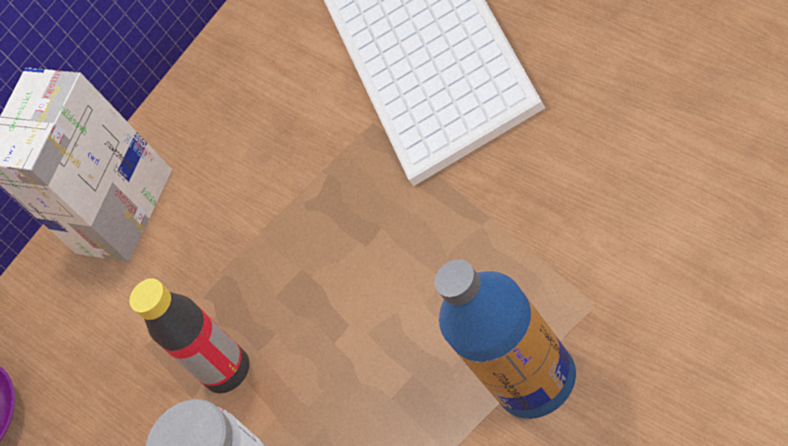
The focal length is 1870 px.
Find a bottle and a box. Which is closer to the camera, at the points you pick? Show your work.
Bottle: pixel (504, 340), depth: about 133.6 cm
Box: pixel (78, 164), depth: about 161.8 cm
Compare the depths: 133.6 < 161.8
Closer: bottle
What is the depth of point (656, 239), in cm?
146.4
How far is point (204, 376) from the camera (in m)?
1.542
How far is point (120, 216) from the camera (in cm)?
167.2
